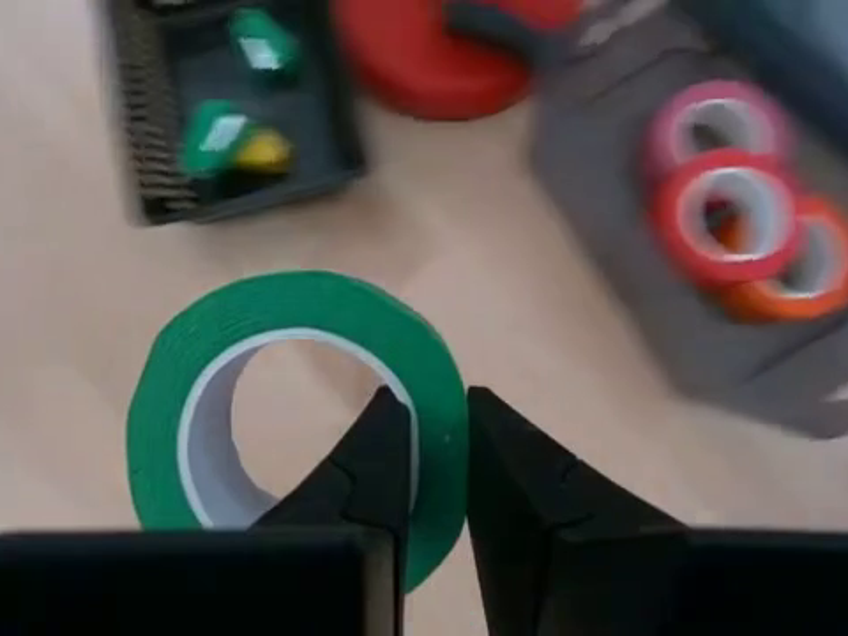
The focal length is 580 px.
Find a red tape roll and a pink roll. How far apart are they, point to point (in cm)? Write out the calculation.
Red tape roll: at (732, 177), depth ≈ 26.3 cm
Pink roll: at (725, 106), depth ≈ 29.1 cm
Gap across the image ≈ 4.5 cm
Depth gap = 29.1 − 26.3 = 2.8 cm
Straight-line distance = √(gap across the image² + depth gap²) = √(4.5² + 2.8²) = 5.3 cm
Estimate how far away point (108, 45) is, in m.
0.277
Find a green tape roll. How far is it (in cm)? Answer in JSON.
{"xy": [195, 492], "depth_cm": 9.9}
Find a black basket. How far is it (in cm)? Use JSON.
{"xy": [179, 64], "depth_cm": 33.0}
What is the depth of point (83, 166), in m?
0.324
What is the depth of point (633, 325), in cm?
30.4
